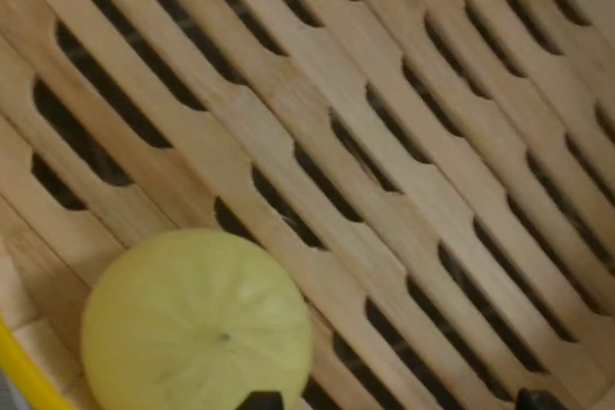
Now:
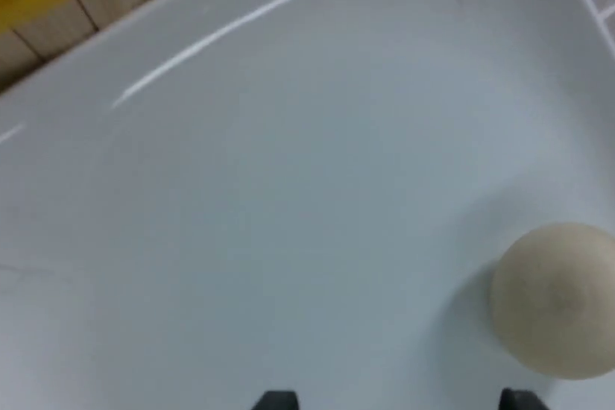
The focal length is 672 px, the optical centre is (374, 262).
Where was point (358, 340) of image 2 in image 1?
out of view
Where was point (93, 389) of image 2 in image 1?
out of view
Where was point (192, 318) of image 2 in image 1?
out of view
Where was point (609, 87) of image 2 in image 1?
out of view
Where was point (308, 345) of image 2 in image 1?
out of view
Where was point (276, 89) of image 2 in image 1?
out of view
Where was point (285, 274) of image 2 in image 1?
out of view
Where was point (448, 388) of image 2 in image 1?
out of view
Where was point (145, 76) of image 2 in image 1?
out of view
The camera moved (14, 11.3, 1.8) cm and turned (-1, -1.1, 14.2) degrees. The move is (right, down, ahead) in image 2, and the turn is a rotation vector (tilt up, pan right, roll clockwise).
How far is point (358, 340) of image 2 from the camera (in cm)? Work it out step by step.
Same point in image 1: out of view, so can't triangulate
Depth by eye ≈ 23.6 cm
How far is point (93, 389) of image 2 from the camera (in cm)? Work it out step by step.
Same point in image 1: out of view, so can't triangulate
Depth by eye ≈ 21.6 cm
